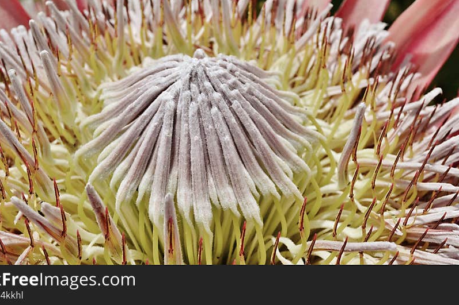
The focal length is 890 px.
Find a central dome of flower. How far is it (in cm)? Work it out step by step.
Pixel: (200, 137)
Edges: (83, 125), (316, 141)
Apparent span = sqrt((316 - 83)**2 + (141 - 125)**2) = 234 px
Actual span ~ 6.3 cm
Depth = focal length * actual span / apparent span = 890 * 6.3 / 234 = 24.0 cm
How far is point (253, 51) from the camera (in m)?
0.288
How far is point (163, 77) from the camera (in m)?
0.249
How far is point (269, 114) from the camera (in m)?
0.243
